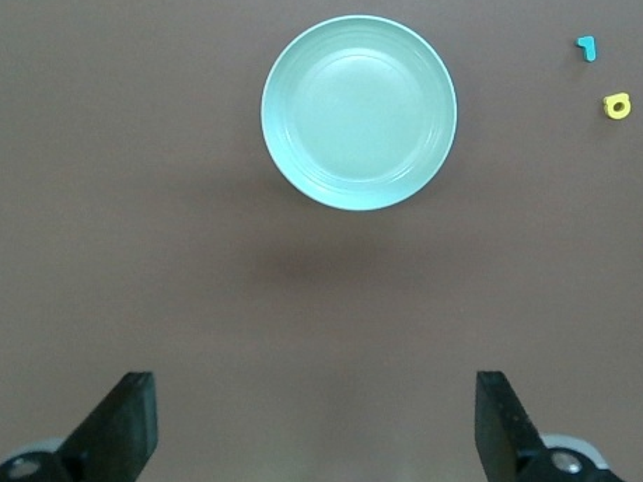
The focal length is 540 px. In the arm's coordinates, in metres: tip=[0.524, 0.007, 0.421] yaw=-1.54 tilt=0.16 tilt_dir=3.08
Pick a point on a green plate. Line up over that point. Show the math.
Green plate: pixel (357, 108)
Spot straight below the gripper: (347, 137)
Error right in the image ≈ 0.011 m
Error up in the image ≈ 0.031 m
Image right, in the arm's axes = (cos(yaw), sin(yaw)) = (cos(-1.54), sin(-1.54)) = (0.031, -1.000)
Image up, in the arm's axes = (-sin(yaw), cos(yaw)) = (1.000, 0.031)
Move = error right × image right + error up × image up = 0.011 × (0.031, -1.000) + 0.031 × (1.000, 0.031) = (0.031, -0.010) m
Target = tip + move = (0.524, 0.007) + (0.031, -0.010) = (0.555, -0.003) m
Length of the move = √(0.031² + (-0.010)²) = 0.033 m
Lined up before the move (within 0.02 m)? 0.033 ≥ 0.02, so no
